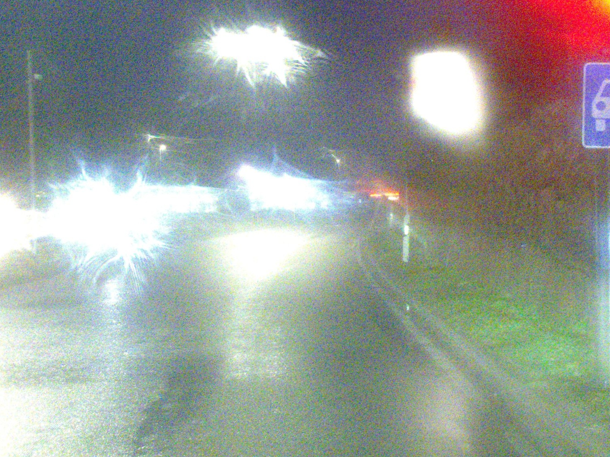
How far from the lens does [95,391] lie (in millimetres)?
10944

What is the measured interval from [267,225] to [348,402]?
198 ft

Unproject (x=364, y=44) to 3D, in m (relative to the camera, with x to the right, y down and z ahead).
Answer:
(1.04, -3.20, 24.33)

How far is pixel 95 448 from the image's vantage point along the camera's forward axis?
8453 mm

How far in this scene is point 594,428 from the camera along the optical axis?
8.85 m

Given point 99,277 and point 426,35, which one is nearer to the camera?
point 426,35

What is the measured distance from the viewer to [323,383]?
11546mm

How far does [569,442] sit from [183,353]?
5254mm

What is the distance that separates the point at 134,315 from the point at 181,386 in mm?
7025

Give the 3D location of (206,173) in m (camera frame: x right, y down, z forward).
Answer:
(-5.00, -2.79, 70.45)

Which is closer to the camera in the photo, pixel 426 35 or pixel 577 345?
pixel 577 345

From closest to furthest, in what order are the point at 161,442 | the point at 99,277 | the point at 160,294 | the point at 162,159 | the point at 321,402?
the point at 161,442 < the point at 321,402 < the point at 160,294 < the point at 99,277 < the point at 162,159

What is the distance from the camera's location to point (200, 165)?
70579 millimetres

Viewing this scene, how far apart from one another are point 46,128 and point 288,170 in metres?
37.2

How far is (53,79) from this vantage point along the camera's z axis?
1348 inches

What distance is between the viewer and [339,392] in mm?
10900

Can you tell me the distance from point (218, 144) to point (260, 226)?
4690 mm

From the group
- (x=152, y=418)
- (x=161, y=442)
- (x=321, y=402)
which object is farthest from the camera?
(x=321, y=402)

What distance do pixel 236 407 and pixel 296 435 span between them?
1076mm

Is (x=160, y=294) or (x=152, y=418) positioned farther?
(x=160, y=294)

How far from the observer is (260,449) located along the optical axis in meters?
8.45

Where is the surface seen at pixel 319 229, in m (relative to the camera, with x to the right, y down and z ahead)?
(0.74, 0.03, 70.77)

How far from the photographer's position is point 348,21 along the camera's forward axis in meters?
24.3
